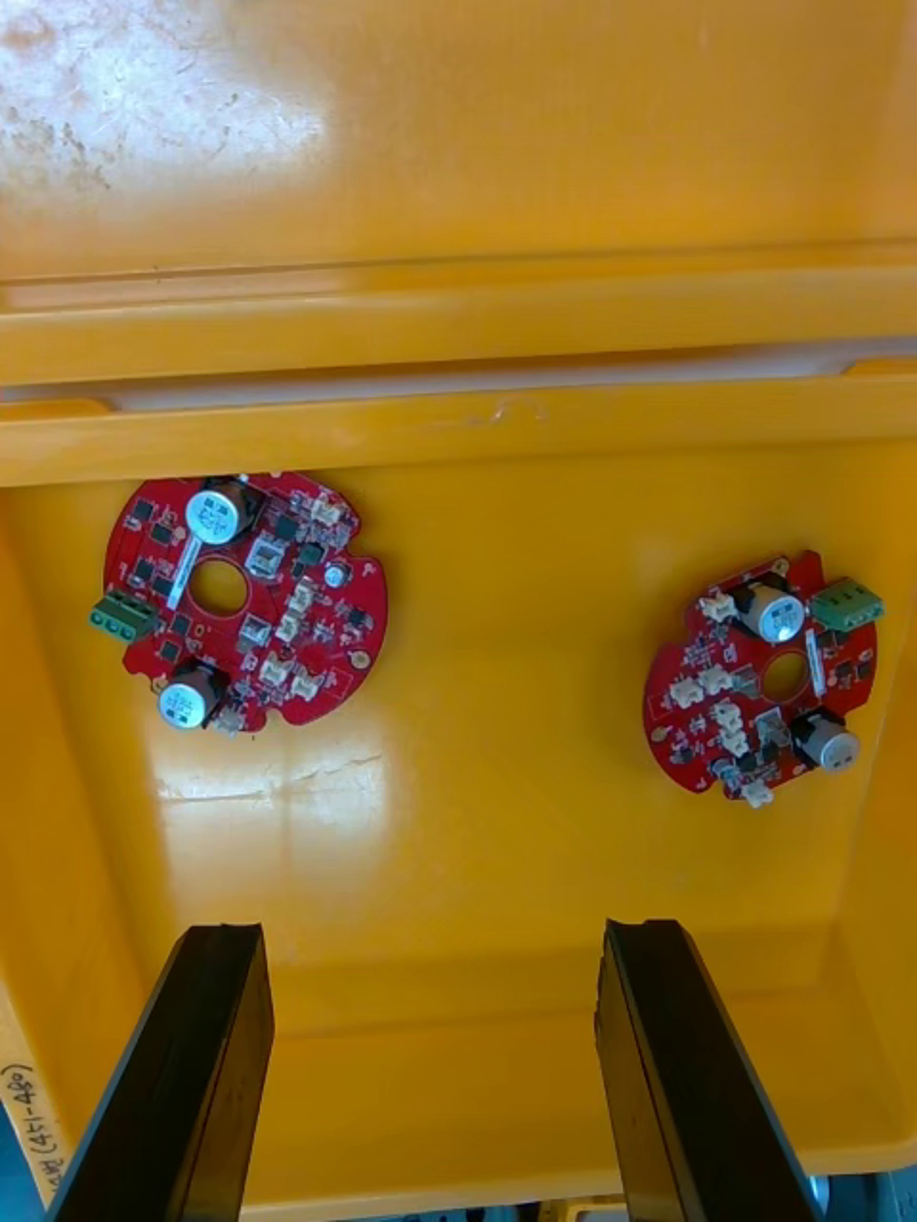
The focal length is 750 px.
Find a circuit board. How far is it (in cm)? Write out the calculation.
Pixel: (717, 673)
Edge pixels: (673, 780), (810, 613)
Span in the image = √((810 − 673)² + (780 − 613)²) = 216 px
Actual span ≈ 7.5 cm
Depth = focal length × actual span / span in the image = 750 × 7.5 / 216 = 26.0 cm
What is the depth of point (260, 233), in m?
0.20
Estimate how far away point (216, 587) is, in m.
0.24
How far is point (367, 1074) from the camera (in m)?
0.32
